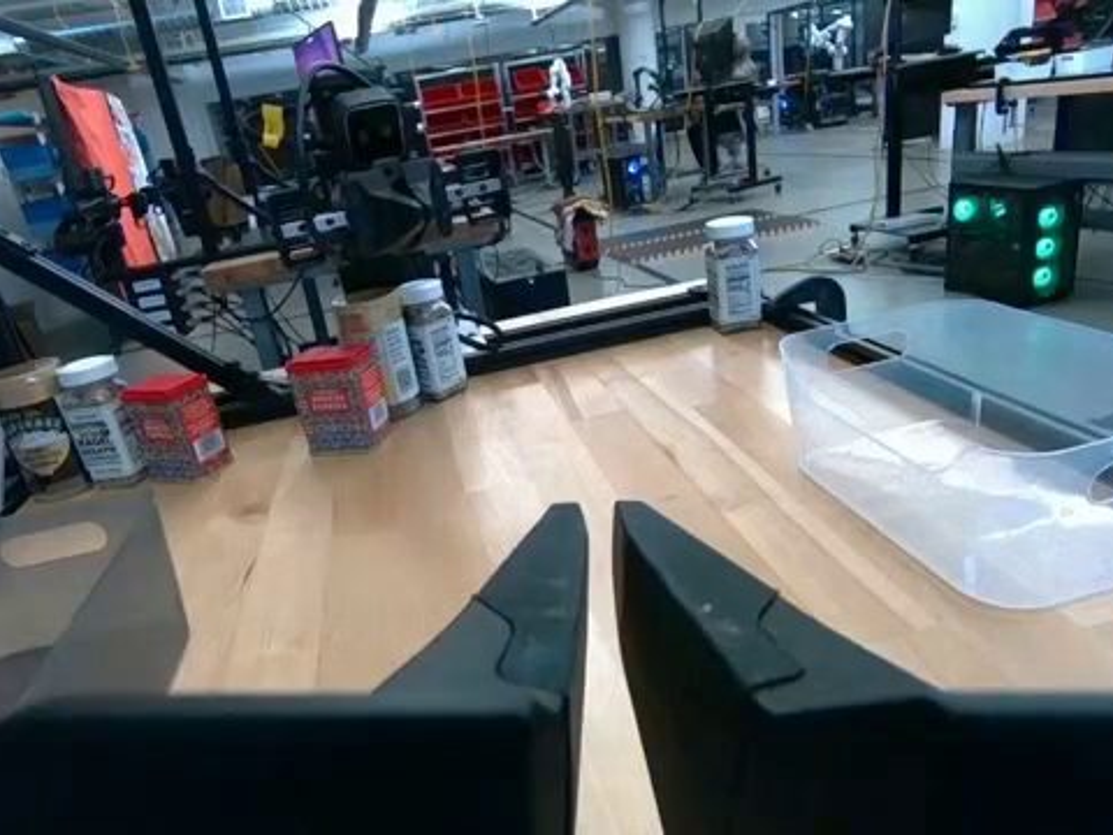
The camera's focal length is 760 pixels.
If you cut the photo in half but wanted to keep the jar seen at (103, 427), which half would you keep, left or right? Left.
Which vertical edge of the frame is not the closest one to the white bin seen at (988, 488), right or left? Left.
